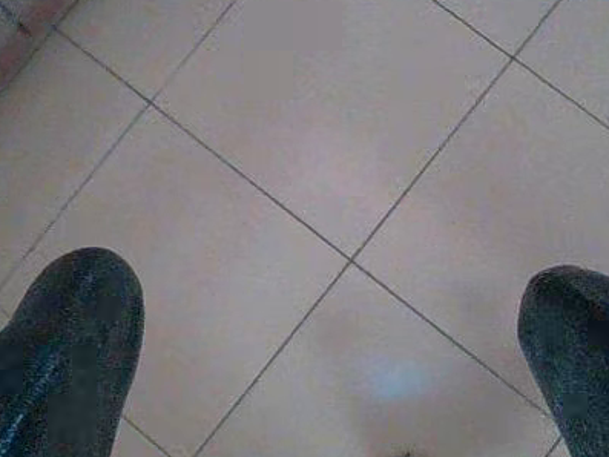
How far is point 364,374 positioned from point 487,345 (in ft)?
0.442

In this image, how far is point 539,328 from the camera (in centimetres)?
9.7

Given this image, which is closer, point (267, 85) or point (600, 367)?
point (600, 367)

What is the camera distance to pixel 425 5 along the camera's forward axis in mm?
719

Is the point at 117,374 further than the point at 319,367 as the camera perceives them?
No

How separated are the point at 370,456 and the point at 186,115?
1.400 ft

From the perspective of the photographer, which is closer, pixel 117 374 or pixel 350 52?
pixel 117 374

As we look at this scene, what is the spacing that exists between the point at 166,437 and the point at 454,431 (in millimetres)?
309

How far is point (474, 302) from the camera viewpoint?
0.669m

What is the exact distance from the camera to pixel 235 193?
27.59 inches

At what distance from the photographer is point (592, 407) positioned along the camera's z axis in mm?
81

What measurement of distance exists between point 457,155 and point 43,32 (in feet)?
1.597

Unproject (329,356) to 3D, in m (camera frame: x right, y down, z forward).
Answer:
(0.026, 0.138, 0.667)

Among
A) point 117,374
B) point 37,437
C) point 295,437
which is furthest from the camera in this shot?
point 295,437

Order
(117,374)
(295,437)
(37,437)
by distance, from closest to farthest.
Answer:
(37,437) < (117,374) < (295,437)

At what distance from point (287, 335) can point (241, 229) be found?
127 millimetres

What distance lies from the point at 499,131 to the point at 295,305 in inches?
11.60

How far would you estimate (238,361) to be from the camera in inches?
26.40

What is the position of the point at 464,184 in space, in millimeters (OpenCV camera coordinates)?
(174, -47, 689)

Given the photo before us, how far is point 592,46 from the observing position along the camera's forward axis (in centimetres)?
70.4

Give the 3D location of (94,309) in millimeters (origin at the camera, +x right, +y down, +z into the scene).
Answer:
(-28, 11, 84)

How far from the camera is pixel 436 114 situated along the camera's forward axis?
702mm

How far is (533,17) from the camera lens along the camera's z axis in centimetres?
71.2
